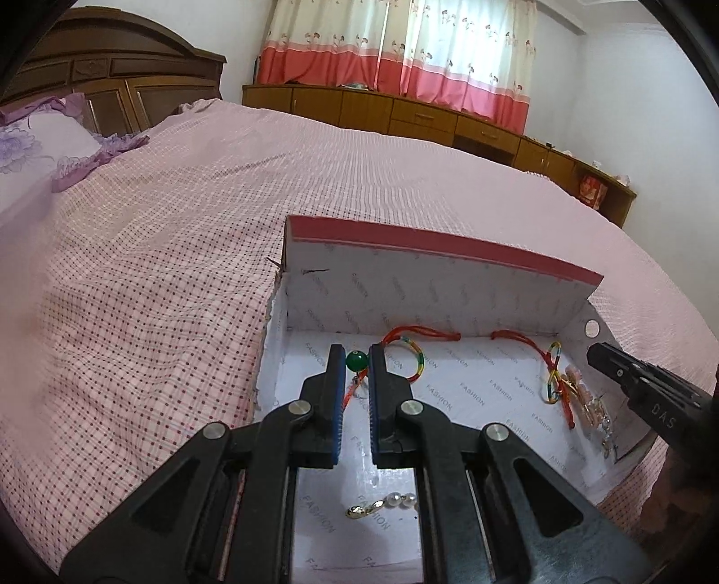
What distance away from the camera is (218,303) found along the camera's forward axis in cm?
18.2

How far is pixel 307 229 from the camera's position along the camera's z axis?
14.7 centimetres

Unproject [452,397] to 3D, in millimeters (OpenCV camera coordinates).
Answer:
(64, 73, 165)

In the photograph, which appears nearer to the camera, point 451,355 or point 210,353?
point 210,353

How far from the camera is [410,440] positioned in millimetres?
69

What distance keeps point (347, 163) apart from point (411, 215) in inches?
10.71

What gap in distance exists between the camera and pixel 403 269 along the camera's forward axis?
6.70 inches

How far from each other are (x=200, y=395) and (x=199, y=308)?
0.070 metres

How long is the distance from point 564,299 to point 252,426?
254mm

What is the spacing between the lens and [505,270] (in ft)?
0.574

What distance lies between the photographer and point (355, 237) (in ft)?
0.503

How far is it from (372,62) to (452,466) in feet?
8.035

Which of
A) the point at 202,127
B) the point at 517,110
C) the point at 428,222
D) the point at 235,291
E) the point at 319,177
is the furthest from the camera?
the point at 517,110

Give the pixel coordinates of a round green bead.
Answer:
(357, 360)

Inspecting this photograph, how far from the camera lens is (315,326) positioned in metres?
0.194

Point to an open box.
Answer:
[440, 251]

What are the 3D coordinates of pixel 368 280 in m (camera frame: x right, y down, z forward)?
(0.008, -0.004, 0.174)

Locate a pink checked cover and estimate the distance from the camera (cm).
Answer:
(135,291), 16.1 cm

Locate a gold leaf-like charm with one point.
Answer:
(381, 503)

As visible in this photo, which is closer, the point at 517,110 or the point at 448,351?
the point at 448,351

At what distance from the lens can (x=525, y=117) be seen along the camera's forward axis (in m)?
1.803

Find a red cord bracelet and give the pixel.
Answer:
[406, 346]
